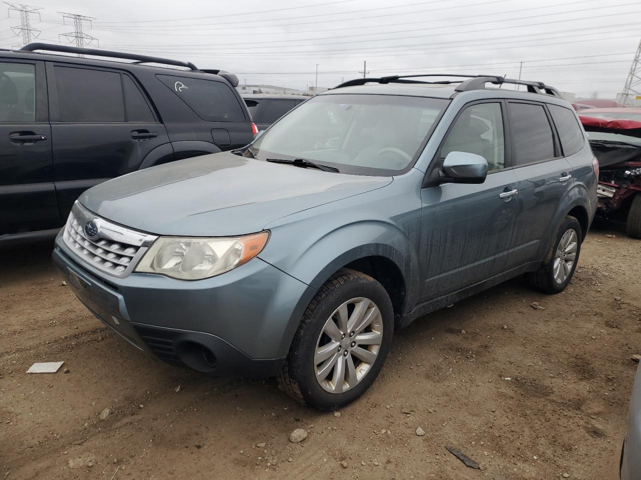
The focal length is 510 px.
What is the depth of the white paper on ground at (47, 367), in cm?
300.8
